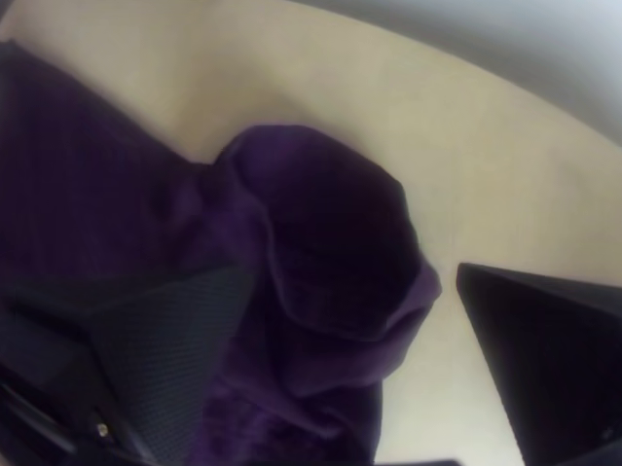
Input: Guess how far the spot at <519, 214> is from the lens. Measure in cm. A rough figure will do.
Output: 16 cm
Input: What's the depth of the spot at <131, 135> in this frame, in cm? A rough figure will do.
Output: 21 cm
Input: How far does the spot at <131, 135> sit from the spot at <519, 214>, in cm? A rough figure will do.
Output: 26 cm
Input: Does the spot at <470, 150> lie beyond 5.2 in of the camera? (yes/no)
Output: yes
